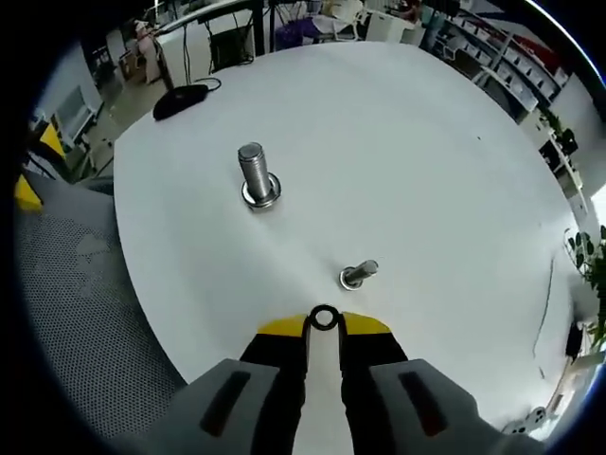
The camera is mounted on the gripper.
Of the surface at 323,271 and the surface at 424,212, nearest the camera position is the surface at 323,271.
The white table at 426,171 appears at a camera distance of twenty-two centimetres.
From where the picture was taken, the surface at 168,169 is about twenty centimetres away.
